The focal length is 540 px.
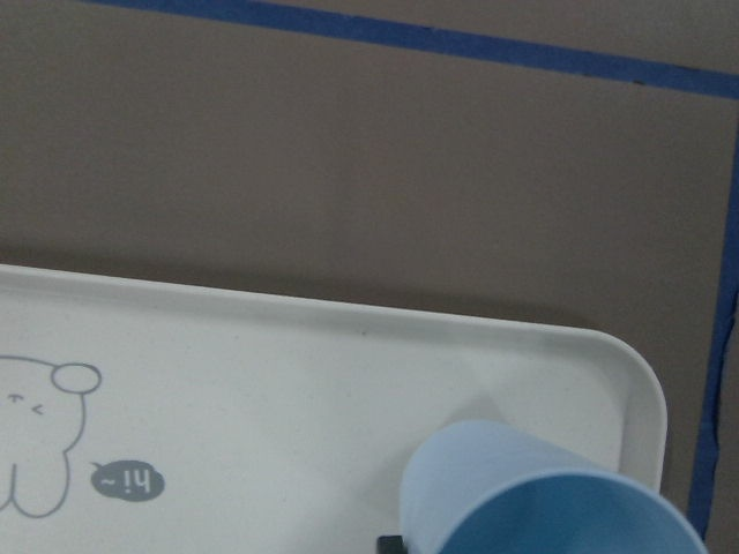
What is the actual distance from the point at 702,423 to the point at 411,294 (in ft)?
0.424

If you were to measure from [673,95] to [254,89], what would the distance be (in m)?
0.168

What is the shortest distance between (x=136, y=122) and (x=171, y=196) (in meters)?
0.032

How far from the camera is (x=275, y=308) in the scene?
208mm

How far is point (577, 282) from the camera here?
215 mm

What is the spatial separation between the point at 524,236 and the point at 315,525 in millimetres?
142

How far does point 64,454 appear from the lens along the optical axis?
21.0cm

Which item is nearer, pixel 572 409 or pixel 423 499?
pixel 423 499

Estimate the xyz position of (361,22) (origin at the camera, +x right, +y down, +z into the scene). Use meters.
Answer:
(-0.003, -0.102, 0.212)

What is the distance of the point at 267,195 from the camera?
212mm

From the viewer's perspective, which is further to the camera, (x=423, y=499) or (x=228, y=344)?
(x=228, y=344)

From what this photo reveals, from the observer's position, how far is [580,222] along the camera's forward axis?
215mm

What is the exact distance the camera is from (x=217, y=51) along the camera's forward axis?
0.211 metres

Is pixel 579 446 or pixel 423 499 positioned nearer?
pixel 423 499

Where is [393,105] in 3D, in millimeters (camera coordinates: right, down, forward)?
(9, -69, 213)

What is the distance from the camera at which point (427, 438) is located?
0.213 meters

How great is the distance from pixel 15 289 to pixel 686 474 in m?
0.277

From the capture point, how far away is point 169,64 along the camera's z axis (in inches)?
8.29

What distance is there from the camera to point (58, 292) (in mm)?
208

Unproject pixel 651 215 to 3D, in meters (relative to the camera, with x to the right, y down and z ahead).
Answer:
(0.113, -0.026, 0.216)

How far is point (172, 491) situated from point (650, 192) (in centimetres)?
22.4
